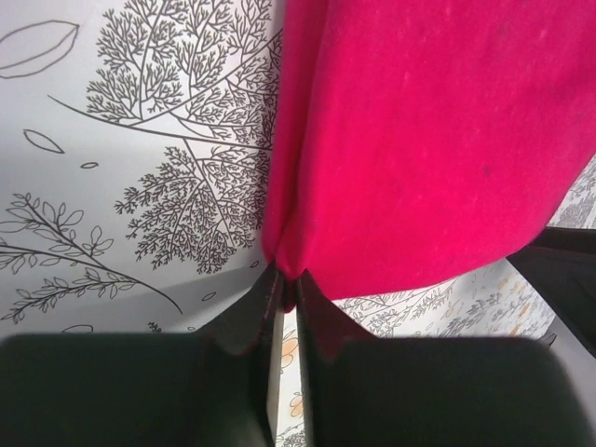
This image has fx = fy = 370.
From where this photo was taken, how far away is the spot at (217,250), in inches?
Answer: 5.2 in
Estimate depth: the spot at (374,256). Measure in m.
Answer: 0.174 m
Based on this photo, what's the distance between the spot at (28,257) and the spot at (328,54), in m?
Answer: 0.105 m
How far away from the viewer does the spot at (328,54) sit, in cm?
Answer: 11.6 cm
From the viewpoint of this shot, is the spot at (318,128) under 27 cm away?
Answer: Yes
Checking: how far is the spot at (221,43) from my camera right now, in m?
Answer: 0.100 m
